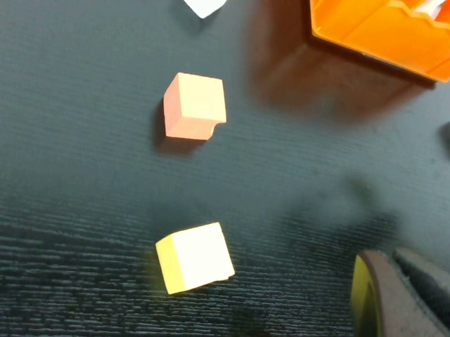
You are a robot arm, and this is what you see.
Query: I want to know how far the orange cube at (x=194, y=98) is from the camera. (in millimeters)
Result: That's 320 mm.
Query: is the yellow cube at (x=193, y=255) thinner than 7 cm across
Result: yes
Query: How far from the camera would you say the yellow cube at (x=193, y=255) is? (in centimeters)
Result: 28.2 cm.
